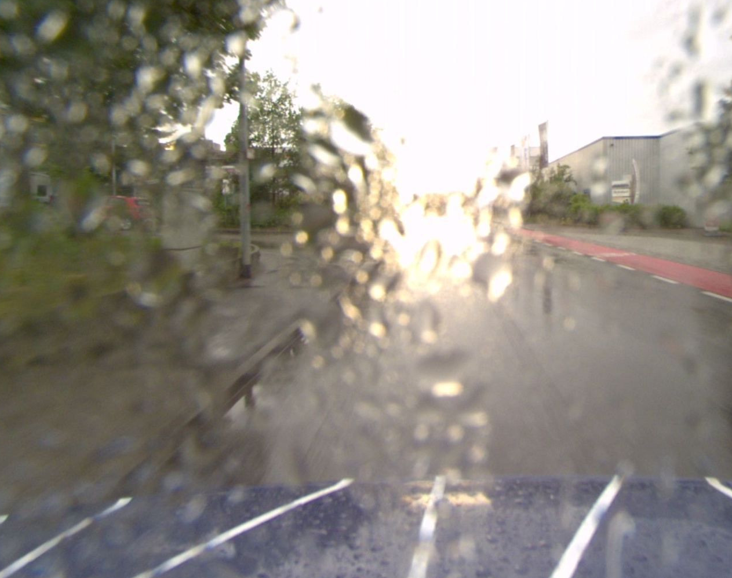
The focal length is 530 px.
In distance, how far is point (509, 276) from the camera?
1095cm

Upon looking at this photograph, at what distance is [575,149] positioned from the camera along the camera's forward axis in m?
41.4

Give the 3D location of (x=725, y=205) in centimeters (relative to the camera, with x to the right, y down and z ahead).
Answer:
(2016, -453, 2650)

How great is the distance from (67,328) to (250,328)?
198 cm

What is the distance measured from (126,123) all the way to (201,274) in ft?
15.9

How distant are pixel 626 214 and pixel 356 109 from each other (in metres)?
17.7

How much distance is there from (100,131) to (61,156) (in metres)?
0.99

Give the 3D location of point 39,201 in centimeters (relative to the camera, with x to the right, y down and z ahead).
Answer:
(-1497, -431, 2688)

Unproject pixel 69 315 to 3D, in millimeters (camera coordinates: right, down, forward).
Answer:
(-3127, 220, 6346)

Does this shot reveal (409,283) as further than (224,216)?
No

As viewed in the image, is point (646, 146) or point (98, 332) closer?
point (98, 332)

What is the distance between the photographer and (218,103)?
1488cm

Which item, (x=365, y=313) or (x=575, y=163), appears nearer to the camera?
(x=365, y=313)

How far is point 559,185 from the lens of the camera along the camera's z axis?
109 feet

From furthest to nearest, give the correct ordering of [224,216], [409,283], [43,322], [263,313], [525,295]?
[224,216]
[409,283]
[525,295]
[263,313]
[43,322]

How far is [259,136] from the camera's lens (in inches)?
1116

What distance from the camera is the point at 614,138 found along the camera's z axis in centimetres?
3217

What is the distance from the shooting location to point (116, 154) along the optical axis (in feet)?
97.8

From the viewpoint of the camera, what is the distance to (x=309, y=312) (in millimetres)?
8270

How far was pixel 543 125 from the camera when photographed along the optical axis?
1471 inches

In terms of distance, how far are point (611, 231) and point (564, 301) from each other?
18879 millimetres

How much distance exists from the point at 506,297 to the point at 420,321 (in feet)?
6.18

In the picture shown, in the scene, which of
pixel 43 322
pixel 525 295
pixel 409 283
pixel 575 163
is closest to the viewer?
pixel 43 322
